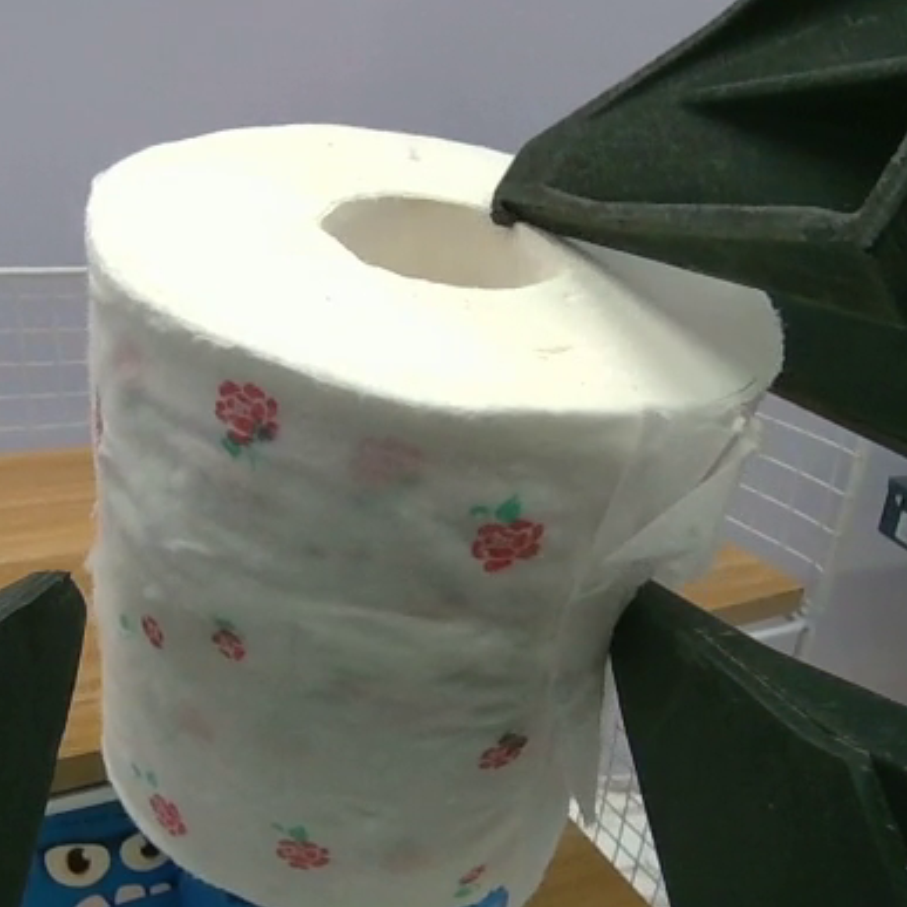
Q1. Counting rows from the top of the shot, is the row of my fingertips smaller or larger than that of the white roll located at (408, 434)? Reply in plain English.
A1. The row number is larger for the fingertips.

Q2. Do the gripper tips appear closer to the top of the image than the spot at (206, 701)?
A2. Yes.

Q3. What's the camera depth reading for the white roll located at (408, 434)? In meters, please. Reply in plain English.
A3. Looks like 0.100 m.

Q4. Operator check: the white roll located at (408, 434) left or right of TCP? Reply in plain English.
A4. Looks like right.

